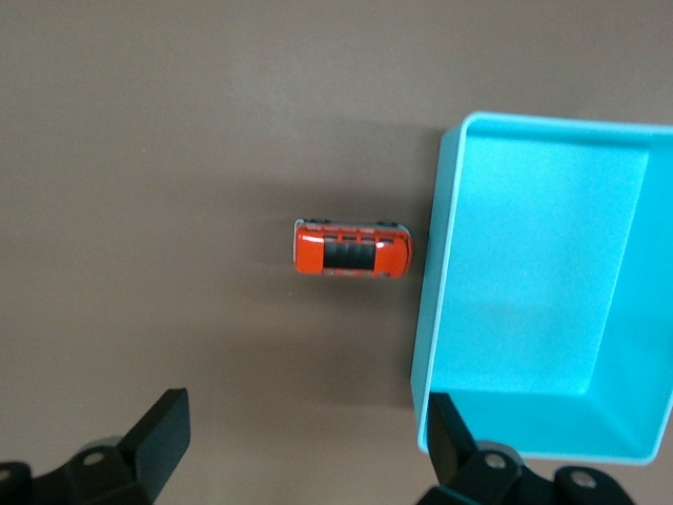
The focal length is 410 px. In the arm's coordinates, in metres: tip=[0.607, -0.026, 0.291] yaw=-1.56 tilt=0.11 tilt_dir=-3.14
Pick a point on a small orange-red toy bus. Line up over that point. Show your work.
Small orange-red toy bus: at (330, 247)
Spot straight below the gripper: (325, 261)
Gap right in the image: about 0.004 m
Gap up in the image: about 0.013 m
Image right, in the arm's axes = (cos(yaw), sin(yaw)) = (cos(-1.56), sin(-1.56)) = (0.011, -1.000)
Image up, in the arm's axes = (-sin(yaw), cos(yaw)) = (1.000, 0.011)
Move = gap right * image right + gap up * image up = 0.004 * (0.011, -1.000) + 0.013 * (1.000, 0.011) = (0.013, -0.004) m
Target = tip + move = (0.607, -0.026) + (0.013, -0.004) = (0.620, -0.030) m
Length of the move = sqrt(0.013^2 + (-0.004)^2) = 0.014 m
Lined up to begin with (within 0.02 m)? 0.014 < 0.02, so yes
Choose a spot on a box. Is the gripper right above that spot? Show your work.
Box: at (545, 334)
Spot straight below the gripper: (325, 261)
Gap right in the image: about 0.254 m
Gap up in the image: about -0.106 m
Image right, in the arm's axes = (cos(yaw), sin(yaw)) = (cos(-1.56), sin(-1.56)) = (0.011, -1.000)
Image up, in the arm's axes = (-sin(yaw), cos(yaw)) = (1.000, 0.011)
Move = gap right * image right + gap up * image up = 0.254 * (0.011, -1.000) + (-0.106) * (1.000, 0.011) = (-0.103, -0.255) m
Target = tip + move = (0.607, -0.026) + (-0.103, -0.255) = (0.504, -0.281) m
Length of the move = sqrt((-0.103)^2 + (-0.255)^2) = 0.275 m
Lined up (within 0.02 m)? 0.275 >= 0.02, so no
